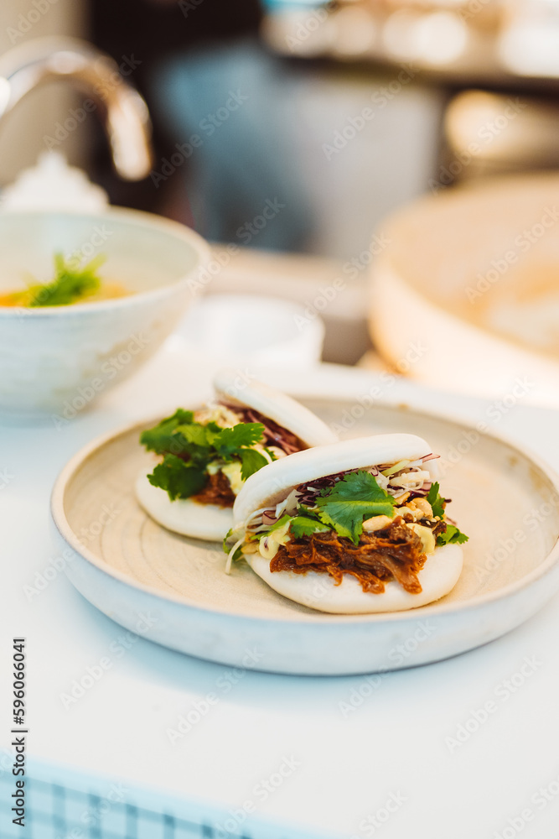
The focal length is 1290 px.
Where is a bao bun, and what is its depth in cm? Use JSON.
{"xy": [323, 583], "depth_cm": 55.9}
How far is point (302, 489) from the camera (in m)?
0.584
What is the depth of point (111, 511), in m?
0.629
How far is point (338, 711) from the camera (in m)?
0.524
